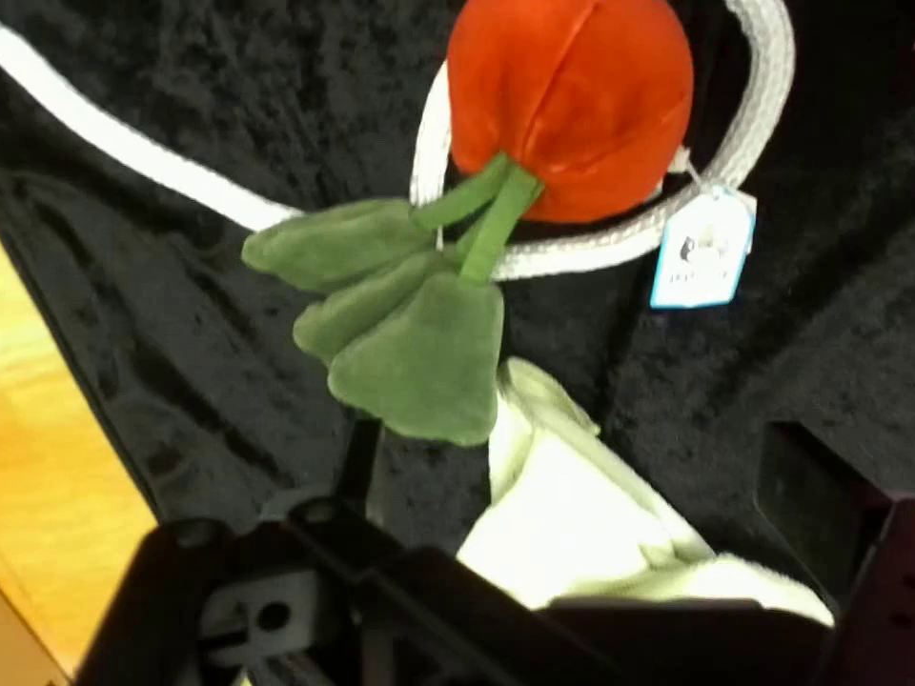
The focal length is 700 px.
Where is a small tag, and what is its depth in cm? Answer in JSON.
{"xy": [704, 250], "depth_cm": 26.9}
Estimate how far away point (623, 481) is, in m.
0.294
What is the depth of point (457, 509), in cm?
34.4
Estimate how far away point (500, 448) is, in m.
0.297
